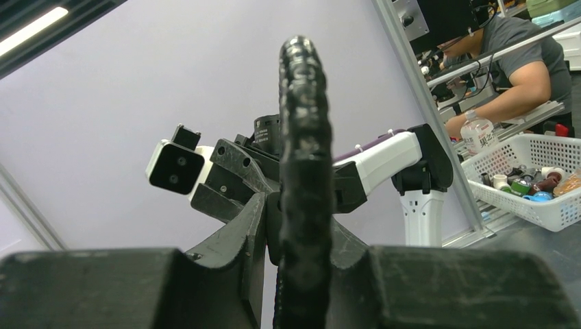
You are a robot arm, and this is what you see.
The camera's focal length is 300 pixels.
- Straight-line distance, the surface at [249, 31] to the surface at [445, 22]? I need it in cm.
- Approximately 51.1 centimeters.
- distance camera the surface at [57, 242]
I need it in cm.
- Approximately 77.4 centimeters.
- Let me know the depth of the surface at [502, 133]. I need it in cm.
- Approximately 111.5 centimeters.
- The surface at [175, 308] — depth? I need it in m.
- Approximately 0.041 meters.
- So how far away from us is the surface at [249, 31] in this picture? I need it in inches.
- Approximately 27.1 inches.
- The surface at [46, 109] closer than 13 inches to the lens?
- No.
